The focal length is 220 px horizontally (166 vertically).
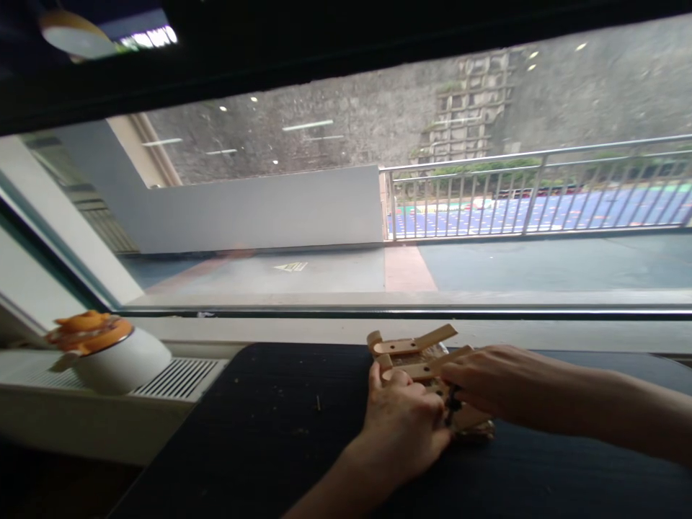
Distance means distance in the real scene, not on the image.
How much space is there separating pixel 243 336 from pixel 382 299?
1.252 ft

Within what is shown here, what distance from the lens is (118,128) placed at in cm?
235.8

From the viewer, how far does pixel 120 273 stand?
2.656 feet

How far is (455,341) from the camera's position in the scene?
1.508 feet

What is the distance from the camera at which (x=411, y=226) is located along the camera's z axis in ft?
9.198

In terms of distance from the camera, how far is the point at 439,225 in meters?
2.746

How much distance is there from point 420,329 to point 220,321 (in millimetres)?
535

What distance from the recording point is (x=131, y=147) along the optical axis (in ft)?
8.472

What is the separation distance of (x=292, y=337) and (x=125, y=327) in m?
0.309

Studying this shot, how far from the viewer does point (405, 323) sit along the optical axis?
52.9 centimetres

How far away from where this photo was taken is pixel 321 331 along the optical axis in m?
0.530

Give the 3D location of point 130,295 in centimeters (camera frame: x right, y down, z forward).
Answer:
(-79.1, 17.4, 83.9)

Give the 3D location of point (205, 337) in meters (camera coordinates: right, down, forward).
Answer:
(-0.360, 0.263, 0.583)

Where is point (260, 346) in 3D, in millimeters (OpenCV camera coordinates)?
(-190, 255, 504)

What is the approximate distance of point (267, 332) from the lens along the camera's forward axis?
1.819ft
